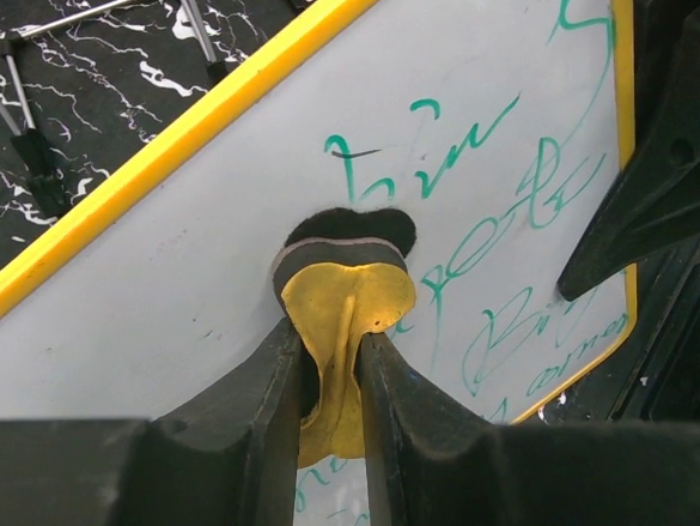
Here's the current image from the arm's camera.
Q: distance between pixel (646, 55) and pixel (358, 124), in centimeters?
Answer:
9.5 cm
Looking at this photo, what's the depth of pixel (503, 294), in centimeters?
Answer:
20.7 cm
Which is closest to the camera between pixel (54, 518) and pixel (358, 124)?
Answer:
pixel (54, 518)
Which is the closer of the two, pixel (607, 114) or pixel (382, 348)?
Answer:
pixel (382, 348)
